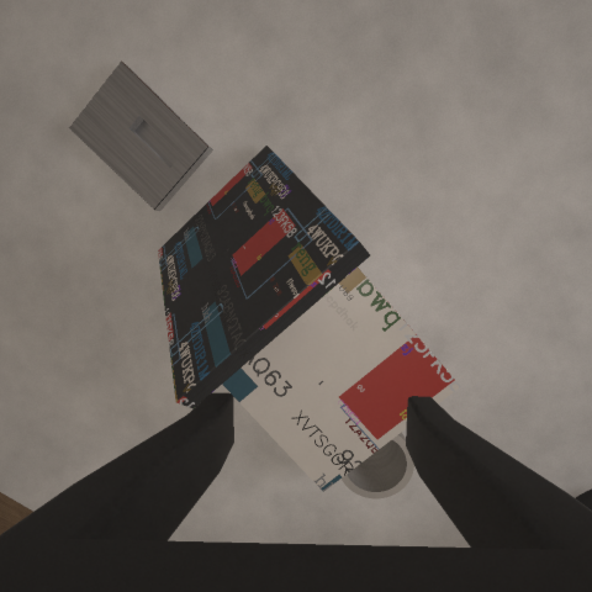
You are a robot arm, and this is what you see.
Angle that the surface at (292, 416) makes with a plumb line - 90°
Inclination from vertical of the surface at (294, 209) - 39°
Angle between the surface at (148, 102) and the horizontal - 0°
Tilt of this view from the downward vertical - 11°
